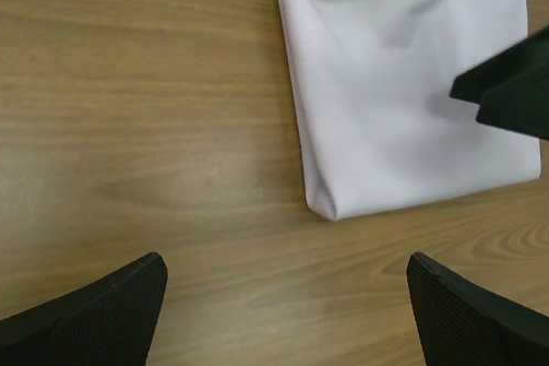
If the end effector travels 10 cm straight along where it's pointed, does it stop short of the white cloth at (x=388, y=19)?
Yes
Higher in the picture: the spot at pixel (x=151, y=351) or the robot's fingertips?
The robot's fingertips
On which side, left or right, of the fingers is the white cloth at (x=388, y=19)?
right
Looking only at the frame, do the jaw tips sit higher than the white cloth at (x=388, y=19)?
No
